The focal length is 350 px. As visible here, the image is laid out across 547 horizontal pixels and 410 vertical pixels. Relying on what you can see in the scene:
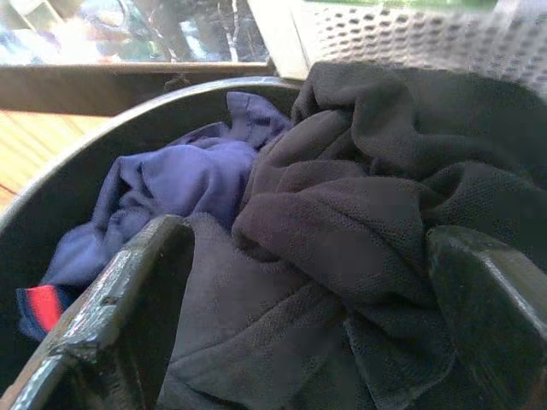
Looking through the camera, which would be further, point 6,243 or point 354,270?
point 6,243

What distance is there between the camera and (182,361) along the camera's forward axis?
12.3 cm

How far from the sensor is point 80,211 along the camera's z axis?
259 millimetres

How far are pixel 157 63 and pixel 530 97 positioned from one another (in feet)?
1.153

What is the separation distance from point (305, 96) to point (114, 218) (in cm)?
14.0

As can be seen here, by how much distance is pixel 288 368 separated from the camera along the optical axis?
0.375ft

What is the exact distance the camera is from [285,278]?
12.1 cm

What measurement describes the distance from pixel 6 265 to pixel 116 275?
21.4 cm

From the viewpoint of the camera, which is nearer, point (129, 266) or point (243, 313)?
point (129, 266)

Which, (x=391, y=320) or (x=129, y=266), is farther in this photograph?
(x=391, y=320)

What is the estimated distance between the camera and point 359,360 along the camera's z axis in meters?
0.105

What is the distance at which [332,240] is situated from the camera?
10.2cm

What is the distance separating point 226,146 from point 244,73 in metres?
0.129

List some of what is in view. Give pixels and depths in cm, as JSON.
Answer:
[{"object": "purple garment", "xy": [179, 184], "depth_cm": 18.9}, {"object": "round black basket", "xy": [77, 184], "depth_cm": 25.4}, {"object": "dark grey-brown garment", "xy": [367, 231], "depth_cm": 9.7}]

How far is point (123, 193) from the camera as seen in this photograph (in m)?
0.238

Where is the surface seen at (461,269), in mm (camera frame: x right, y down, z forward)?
(45, 16, 83)

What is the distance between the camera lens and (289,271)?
12.1cm

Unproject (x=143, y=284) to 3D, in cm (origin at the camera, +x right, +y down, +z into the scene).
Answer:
(-2.6, 1.6, 6.8)
